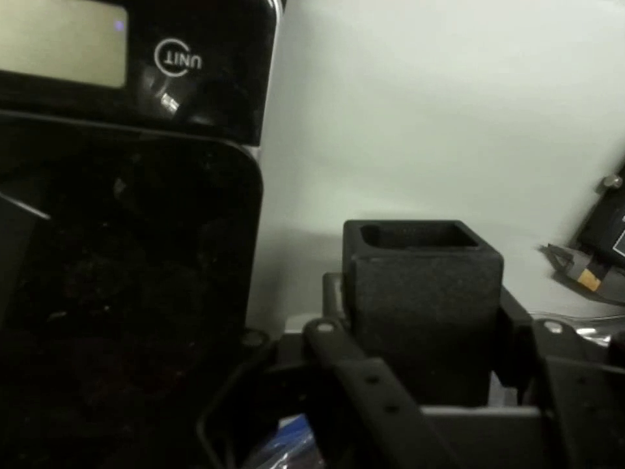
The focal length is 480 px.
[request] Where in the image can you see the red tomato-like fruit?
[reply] I can't find the red tomato-like fruit in this picture.
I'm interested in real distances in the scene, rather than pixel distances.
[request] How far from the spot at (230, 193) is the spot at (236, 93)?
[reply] ~32 mm
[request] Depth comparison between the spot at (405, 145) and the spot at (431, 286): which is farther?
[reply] the spot at (405, 145)
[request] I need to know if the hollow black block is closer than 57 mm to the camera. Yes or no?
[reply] no
